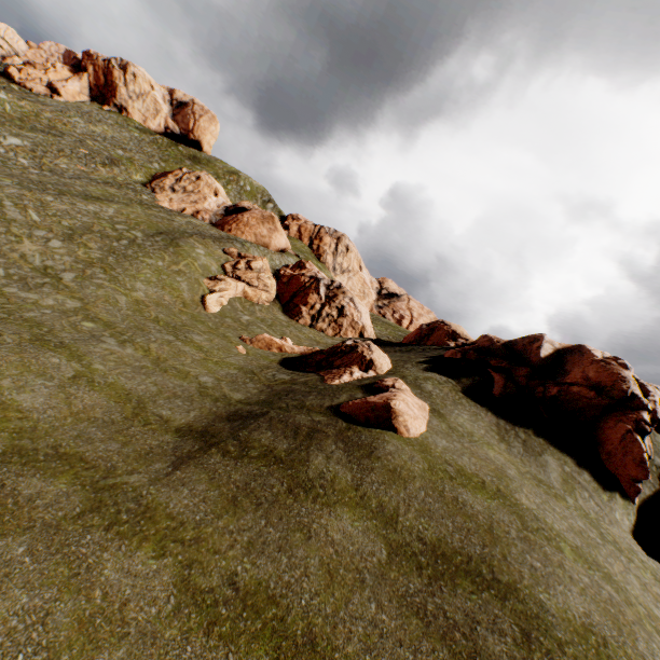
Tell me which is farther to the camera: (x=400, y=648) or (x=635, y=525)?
(x=635, y=525)

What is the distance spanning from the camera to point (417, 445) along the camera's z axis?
12047 millimetres

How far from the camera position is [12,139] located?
127 ft

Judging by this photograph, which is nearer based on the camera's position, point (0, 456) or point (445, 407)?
point (0, 456)

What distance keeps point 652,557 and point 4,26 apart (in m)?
117

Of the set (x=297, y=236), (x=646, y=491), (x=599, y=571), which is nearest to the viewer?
(x=599, y=571)

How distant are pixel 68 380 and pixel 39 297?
8049 millimetres

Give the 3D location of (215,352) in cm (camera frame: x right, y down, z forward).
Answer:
(-650, 128, 1969)

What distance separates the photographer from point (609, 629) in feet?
25.6

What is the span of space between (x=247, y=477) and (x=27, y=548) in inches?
178

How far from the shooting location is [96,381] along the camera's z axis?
1284cm

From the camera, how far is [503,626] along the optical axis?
23.7 feet

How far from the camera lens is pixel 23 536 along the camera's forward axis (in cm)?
673

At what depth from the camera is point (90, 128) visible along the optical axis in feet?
184

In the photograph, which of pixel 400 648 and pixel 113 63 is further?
pixel 113 63

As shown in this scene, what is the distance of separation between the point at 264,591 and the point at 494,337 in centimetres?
2363

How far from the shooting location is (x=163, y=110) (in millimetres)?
72729

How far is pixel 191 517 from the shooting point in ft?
26.4

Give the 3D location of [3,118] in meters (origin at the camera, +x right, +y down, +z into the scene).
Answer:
(-39.82, -25.85, 43.30)

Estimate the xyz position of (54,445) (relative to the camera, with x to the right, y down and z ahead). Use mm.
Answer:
(-7336, 3102, 9278)

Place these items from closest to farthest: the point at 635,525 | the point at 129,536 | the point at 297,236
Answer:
the point at 129,536 < the point at 635,525 < the point at 297,236

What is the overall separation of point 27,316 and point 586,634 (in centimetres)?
2191

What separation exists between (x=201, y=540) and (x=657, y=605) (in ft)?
43.5
